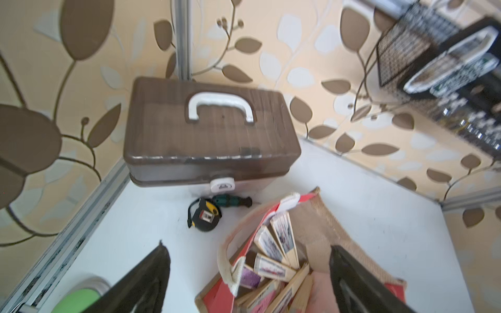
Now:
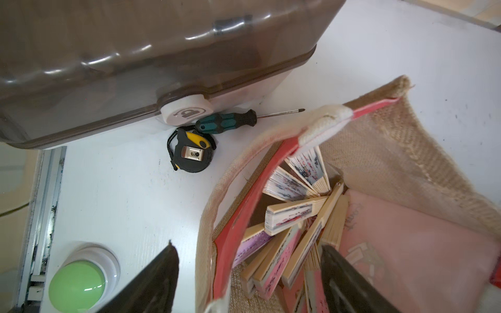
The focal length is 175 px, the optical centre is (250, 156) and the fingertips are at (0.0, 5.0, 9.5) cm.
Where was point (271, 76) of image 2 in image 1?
[263, 179]
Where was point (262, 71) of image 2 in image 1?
[260, 175]
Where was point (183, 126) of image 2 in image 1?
[204, 197]
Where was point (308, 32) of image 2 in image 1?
[285, 163]
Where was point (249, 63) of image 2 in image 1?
[255, 170]
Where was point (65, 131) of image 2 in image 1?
[158, 181]
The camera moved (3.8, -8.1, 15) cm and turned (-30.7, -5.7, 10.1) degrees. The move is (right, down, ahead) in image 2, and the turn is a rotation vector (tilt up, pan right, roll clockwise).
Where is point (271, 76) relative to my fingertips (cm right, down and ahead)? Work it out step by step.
In image 1: (263, 179)
Lens distortion: small
Corrected for the turn = (263, 179) rotated by (30.7, 5.7, -10.1) degrees = (278, 76)
Disparity in x = 278 − 271 = 7 px, too small to triangulate
Depth ≈ 19.6 cm
Right of the camera ≈ 2.3 cm
Down from the camera ≈ -8.4 cm
Offset = (right, down, depth) − fingertips = (2.3, -8.4, 19.6) − (0.0, 5.0, 9.5) = (2.3, -13.4, 10.1) cm
Would closing now pinch that exact spot? no
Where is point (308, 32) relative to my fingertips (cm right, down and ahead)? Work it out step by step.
In image 1: (285, 163)
Lens distortion: small, but non-square pixels can throw off triangulation
Depth ≈ 15.3 cm
Right of the camera ≈ 5.1 cm
Down from the camera ≈ -10.1 cm
Offset = (right, down, depth) − fingertips = (5.1, -10.1, 15.3) − (0.0, 5.0, 9.5) = (5.1, -15.1, 5.8) cm
Would closing now pinch that exact spot? no
